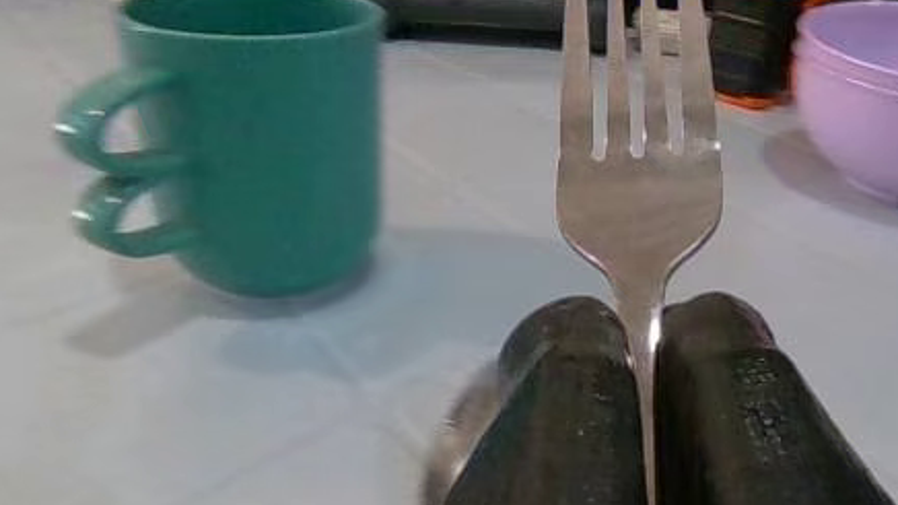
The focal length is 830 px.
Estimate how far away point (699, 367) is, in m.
0.08
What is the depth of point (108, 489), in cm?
20.2
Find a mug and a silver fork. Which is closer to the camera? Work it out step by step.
Mug: at (248, 77), depth: about 23.2 cm
Silver fork: at (637, 211), depth: about 11.5 cm
Depths: 11.5 < 23.2
Answer: silver fork
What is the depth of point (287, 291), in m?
0.28
